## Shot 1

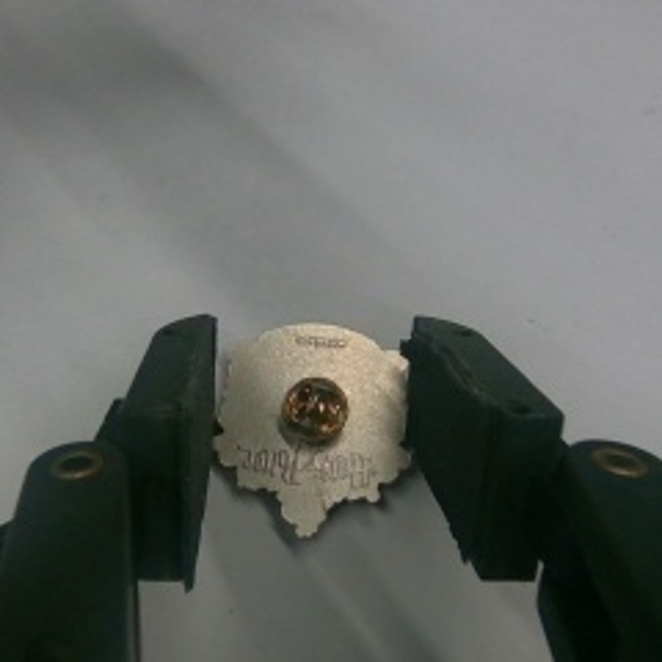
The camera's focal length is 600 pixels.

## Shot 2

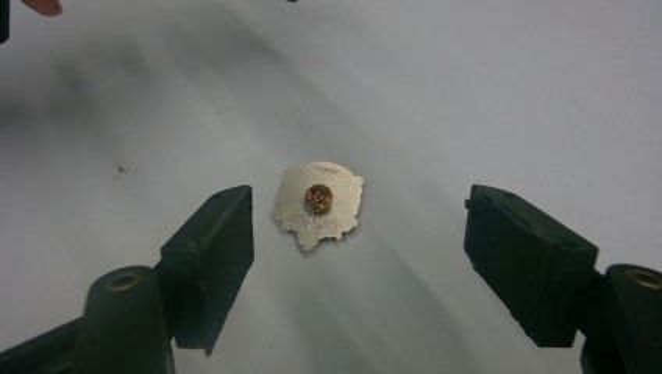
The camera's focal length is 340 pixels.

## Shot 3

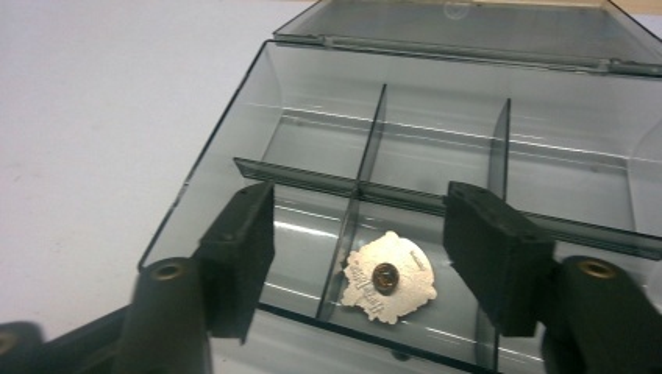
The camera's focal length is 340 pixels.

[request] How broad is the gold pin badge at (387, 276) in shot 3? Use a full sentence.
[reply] The real-world width of the gold pin badge at (387, 276) in shot 3 is close to 3.9 centimeters.
